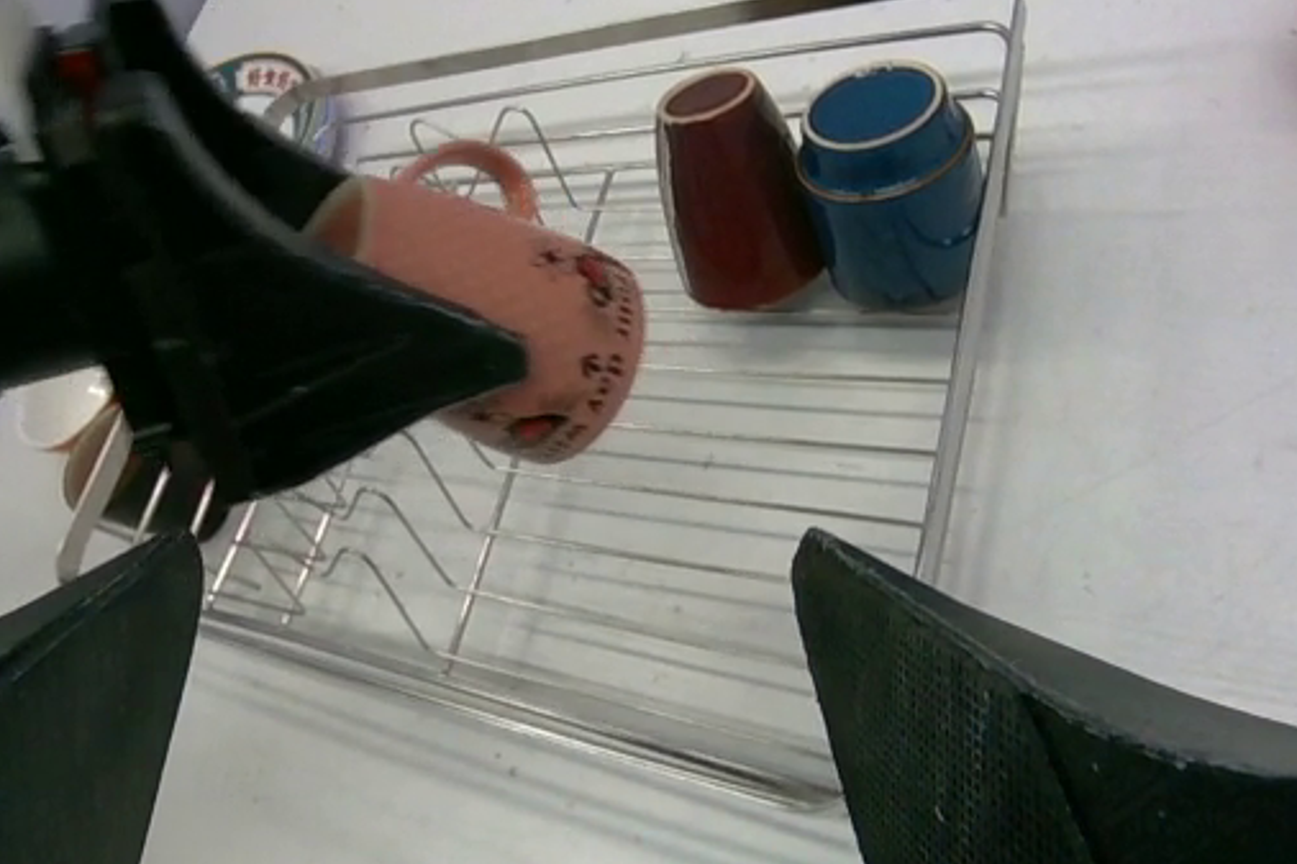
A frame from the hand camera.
A gripper closing on the blue mug needs an opening of about six centimetres.
The blue mug is at a depth of thirty-five centimetres.
